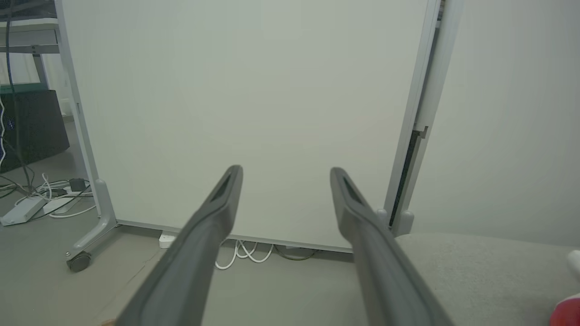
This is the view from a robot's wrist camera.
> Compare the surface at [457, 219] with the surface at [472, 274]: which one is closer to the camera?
the surface at [472, 274]
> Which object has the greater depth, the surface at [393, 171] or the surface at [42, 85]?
the surface at [42, 85]
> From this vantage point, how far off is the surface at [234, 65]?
568 millimeters
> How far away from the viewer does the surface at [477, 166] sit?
586 millimeters
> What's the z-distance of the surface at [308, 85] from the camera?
565 millimeters
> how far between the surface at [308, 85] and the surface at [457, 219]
599 millimeters
